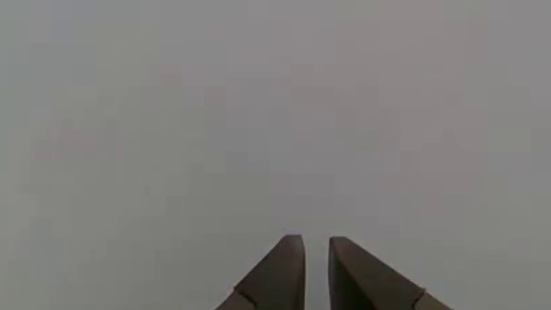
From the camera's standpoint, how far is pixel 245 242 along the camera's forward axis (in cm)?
14.4

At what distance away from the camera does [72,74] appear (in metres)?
0.153

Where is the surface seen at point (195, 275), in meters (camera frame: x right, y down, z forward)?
(-0.027, 0.040, 0.144)

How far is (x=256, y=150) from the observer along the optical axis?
14.6 cm

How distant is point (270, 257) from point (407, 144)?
0.237ft

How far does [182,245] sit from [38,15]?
0.096 m

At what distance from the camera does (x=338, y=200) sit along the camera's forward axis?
0.142 meters

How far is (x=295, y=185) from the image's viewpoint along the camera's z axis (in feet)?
0.472

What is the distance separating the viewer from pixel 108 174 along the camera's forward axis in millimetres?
150

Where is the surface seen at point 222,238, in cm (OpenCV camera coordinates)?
(-1.8, 2.8, 14.5)

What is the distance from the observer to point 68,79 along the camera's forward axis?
6.03 inches

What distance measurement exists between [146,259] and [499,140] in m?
0.121

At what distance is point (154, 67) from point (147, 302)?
80mm

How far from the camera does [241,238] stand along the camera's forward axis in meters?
0.144

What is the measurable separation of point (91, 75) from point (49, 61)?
16 millimetres

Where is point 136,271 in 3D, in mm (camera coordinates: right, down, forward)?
(-47, 39, 146)

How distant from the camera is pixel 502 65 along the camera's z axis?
14.1 cm

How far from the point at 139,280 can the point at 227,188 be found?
0.043 m
